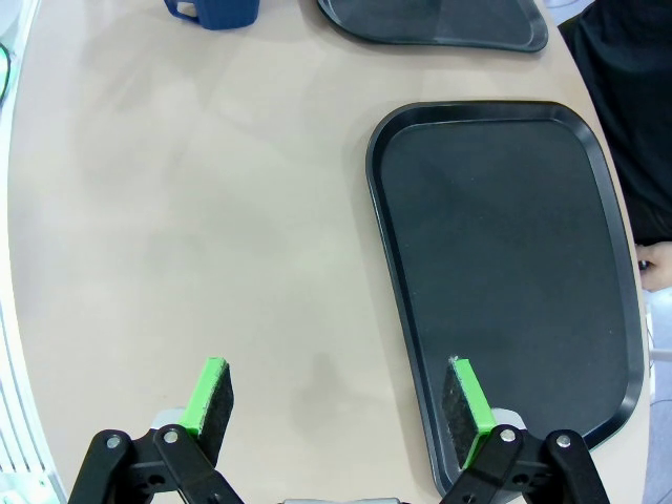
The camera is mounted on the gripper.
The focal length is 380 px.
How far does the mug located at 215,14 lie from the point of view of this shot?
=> About 25 cm from the camera.
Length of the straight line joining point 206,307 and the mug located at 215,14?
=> ~23 cm
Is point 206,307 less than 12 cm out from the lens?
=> No
